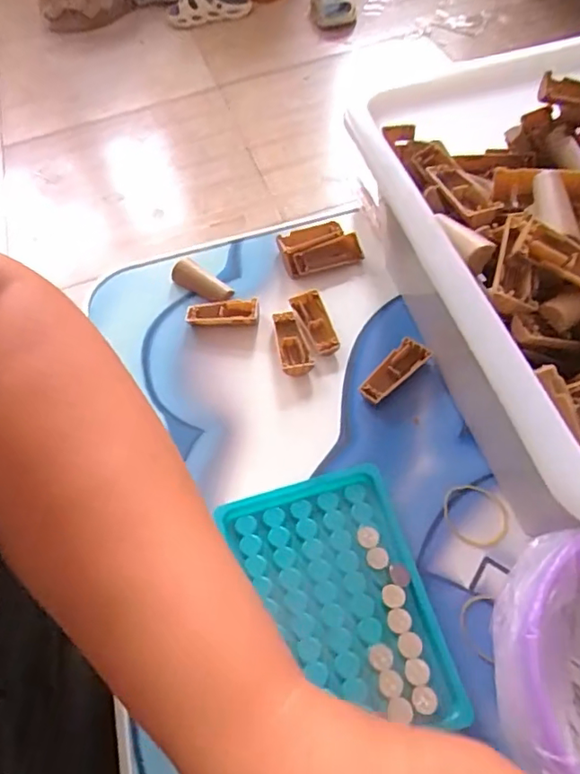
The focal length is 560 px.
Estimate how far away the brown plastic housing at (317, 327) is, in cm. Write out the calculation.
Edge pixels: (301, 293), (331, 354)
Physical size ~ 4.5 cm
Size in the image = sqrt((331 - 301)**2 + (354 - 293)**2) = 68 px
Depth = focal length * physical size / size in the image = 560 * 4.5 / 68 = 37.1 cm
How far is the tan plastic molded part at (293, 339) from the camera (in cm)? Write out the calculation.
Edge pixels: (283, 312), (301, 376)
Physical size ~ 4.4 cm
Size in the image = sqrt((301 - 283)**2 + (376 - 312)**2) = 66 px
Depth = focal length * physical size / size in the image = 560 * 4.4 / 66 = 37.3 cm
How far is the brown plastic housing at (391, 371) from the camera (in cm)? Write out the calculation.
Edge pixels: (366, 400), (421, 344)
Physical size ~ 4.9 cm
Size in the image = sqrt((421 - 366)**2 + (400 - 344)**2) = 78 px
Depth = focal length * physical size / size in the image = 560 * 4.9 / 78 = 35.2 cm
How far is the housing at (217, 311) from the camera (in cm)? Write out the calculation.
Edge pixels: (186, 314), (258, 311)
Physical size ~ 5.0 cm
Size in the image = sqrt((258 - 186)**2 + (314 - 311)**2) = 72 px
Depth = focal length * physical size / size in the image = 560 * 5.0 / 72 = 38.9 cm
